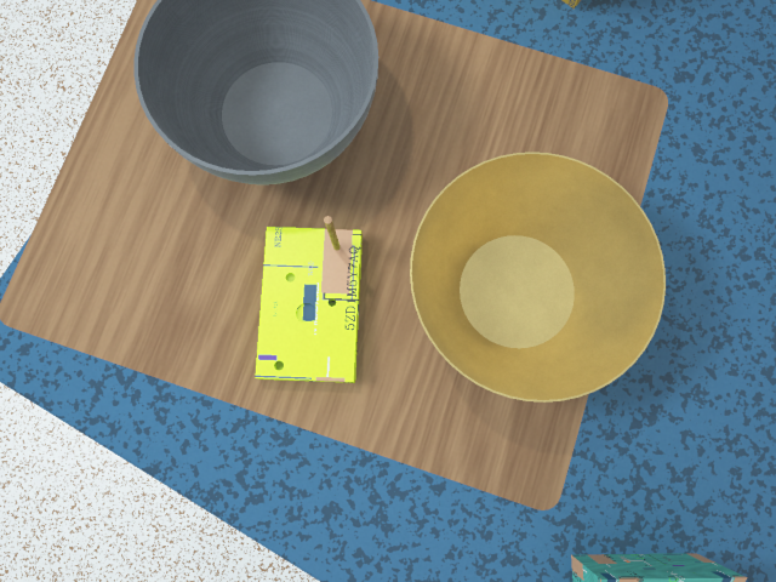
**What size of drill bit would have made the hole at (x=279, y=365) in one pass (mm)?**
7 mm

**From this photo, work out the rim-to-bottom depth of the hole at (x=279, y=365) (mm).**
8 mm

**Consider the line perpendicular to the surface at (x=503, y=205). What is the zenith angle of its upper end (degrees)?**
57 deg

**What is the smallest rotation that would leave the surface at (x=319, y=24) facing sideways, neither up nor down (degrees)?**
29 deg

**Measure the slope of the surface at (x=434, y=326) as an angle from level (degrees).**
64 deg

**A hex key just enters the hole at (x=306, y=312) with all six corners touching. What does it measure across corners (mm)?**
14 mm

